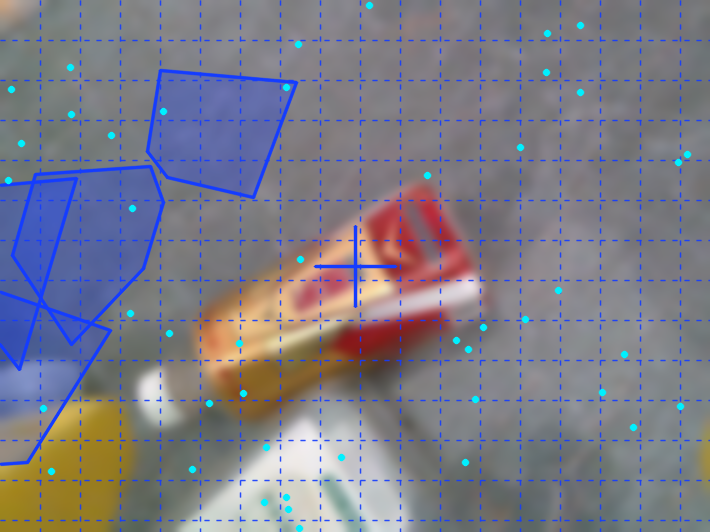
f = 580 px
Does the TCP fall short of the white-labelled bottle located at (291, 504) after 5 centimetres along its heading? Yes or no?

Yes.

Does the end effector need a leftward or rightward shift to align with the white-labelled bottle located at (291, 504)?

left

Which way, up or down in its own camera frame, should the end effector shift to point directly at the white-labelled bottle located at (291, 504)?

down

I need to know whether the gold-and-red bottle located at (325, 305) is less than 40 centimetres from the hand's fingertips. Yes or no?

Yes.

